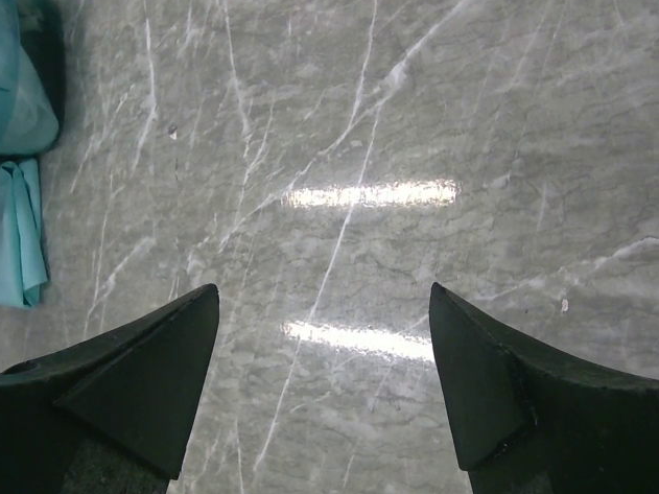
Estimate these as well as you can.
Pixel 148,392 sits 95 mm from the camera.
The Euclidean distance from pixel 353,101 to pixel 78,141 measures 369 mm.
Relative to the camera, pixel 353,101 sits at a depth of 302 mm.
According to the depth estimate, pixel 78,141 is 489 mm from the camera.
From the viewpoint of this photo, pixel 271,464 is 359 mm away.
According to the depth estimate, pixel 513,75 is 246 mm from the camera.
